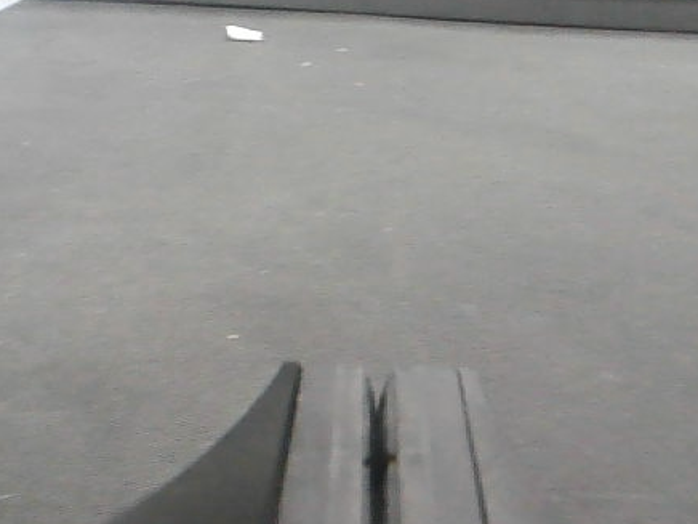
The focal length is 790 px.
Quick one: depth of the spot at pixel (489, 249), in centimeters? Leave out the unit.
44.6
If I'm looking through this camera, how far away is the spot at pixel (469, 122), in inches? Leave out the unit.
25.1
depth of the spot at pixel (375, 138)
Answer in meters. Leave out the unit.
0.594
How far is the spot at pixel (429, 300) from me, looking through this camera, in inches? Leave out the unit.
15.4
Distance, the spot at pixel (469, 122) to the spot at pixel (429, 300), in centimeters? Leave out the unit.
28.4
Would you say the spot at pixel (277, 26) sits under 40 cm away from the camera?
Nope.
